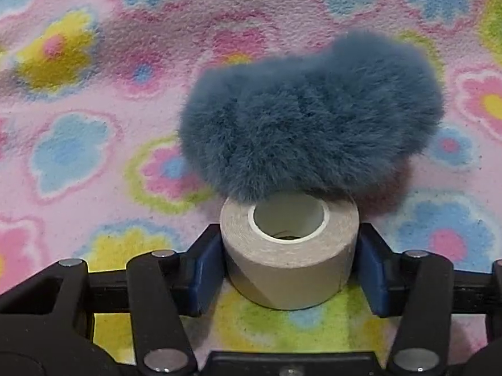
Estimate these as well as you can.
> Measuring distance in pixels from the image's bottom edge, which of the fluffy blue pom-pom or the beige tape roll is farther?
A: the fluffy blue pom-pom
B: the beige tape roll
A
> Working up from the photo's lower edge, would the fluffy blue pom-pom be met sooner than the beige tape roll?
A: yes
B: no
B
